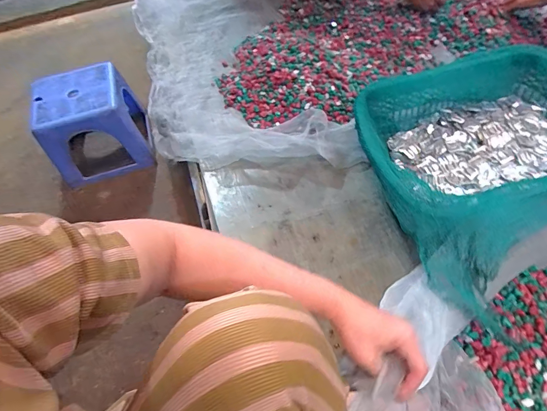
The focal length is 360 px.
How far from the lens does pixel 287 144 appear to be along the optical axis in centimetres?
85.5

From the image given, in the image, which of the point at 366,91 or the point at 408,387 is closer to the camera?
the point at 408,387

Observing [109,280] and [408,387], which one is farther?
[408,387]

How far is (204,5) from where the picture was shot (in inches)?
47.65

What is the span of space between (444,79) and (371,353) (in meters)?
0.625

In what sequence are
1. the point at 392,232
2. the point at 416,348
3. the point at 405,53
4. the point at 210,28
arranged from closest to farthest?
the point at 416,348, the point at 392,232, the point at 405,53, the point at 210,28

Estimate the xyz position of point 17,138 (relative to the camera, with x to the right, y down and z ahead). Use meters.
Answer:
(-0.848, -0.217, 1.290)

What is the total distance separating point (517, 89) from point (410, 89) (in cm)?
26.5

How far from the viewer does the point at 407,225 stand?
23.60 inches

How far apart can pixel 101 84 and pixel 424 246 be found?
0.897 meters

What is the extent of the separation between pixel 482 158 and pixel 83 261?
75.8 cm

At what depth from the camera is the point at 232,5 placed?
1213mm

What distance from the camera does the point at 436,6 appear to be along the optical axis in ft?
3.631

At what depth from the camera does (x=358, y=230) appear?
74.5cm

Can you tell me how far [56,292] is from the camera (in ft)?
0.706

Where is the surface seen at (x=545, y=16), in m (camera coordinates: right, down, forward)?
(0.794, -0.548, 1.032)

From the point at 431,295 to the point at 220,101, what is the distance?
0.737 meters

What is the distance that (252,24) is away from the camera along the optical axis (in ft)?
3.951

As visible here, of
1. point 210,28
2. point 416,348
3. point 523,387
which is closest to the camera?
point 416,348

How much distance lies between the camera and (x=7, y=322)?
18.2cm

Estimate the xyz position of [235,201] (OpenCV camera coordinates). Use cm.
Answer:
(-8.2, -0.7, 81.1)

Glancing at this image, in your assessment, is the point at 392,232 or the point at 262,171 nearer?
the point at 392,232

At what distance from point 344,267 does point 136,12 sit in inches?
41.89
